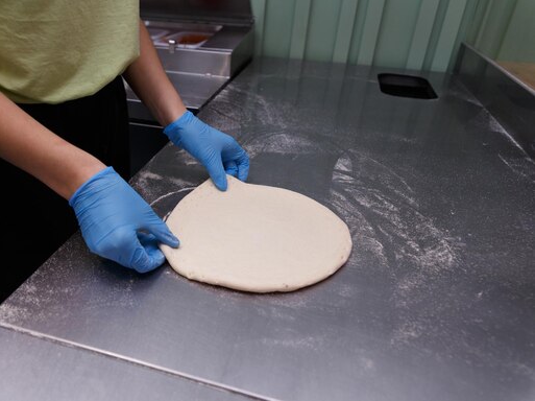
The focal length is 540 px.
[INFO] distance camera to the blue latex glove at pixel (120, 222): 73.5 cm.
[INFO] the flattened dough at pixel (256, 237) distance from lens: 82.9 cm.
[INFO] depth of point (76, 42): 89.0 cm.
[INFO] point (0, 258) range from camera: 95.8 cm.
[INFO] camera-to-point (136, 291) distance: 71.9 cm.
